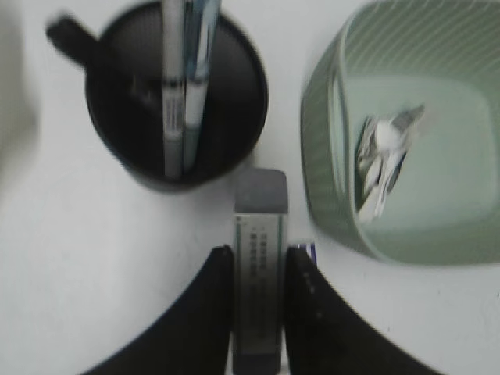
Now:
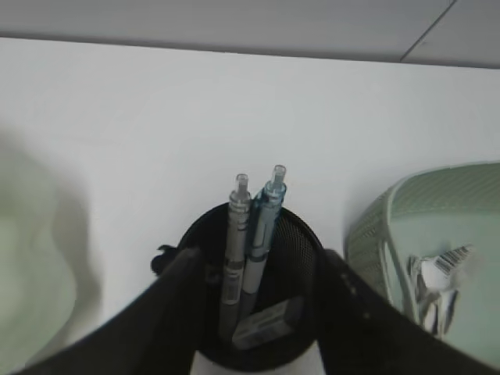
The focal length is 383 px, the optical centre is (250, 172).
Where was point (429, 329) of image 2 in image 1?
[371, 181]
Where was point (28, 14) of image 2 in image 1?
out of view
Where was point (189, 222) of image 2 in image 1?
hidden
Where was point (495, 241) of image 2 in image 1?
[455, 105]
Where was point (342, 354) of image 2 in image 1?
on the gripper
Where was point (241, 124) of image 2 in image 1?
out of view
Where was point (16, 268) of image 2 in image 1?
out of view
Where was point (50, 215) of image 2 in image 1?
out of view
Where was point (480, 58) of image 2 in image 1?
out of view
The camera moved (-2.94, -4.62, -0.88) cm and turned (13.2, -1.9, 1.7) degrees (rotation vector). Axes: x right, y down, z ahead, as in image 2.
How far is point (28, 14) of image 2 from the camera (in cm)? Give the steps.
Same point in image 1: out of view, so can't triangulate
Depth by eye ≈ 29.6 cm
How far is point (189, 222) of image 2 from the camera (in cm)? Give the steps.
Same point in image 1: hidden, so can't triangulate
Depth by eye ≈ 30.0 cm
